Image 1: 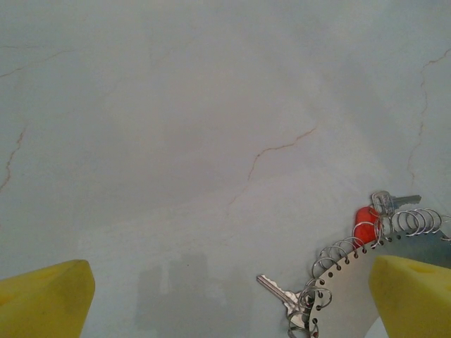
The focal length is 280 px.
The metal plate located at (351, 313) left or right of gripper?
Right.
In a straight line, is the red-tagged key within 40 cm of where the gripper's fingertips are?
Yep.
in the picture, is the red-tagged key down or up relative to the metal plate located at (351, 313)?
Up.
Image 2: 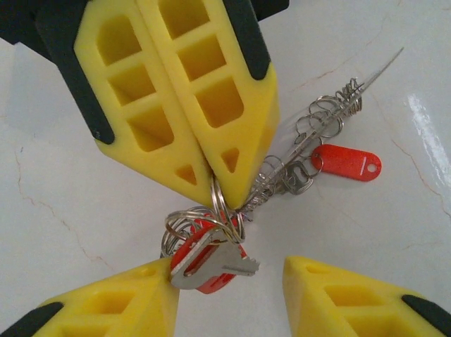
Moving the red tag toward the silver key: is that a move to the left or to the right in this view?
Left.
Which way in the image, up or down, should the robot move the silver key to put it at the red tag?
Up.
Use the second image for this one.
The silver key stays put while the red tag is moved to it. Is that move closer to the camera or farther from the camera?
Closer.
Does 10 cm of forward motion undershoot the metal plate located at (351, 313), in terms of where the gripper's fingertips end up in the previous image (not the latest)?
Nope.
